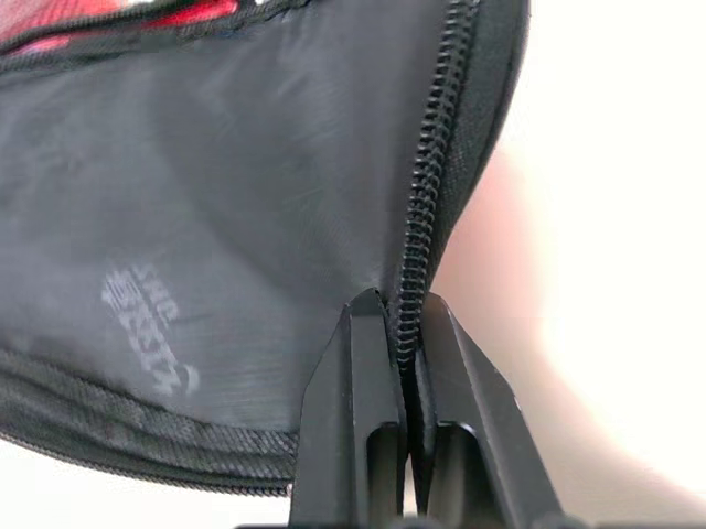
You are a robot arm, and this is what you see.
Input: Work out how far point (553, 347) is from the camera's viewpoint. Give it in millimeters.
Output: 112 mm
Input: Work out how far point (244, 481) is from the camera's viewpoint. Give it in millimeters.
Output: 95 mm
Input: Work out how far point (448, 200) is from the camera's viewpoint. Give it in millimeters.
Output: 73 mm
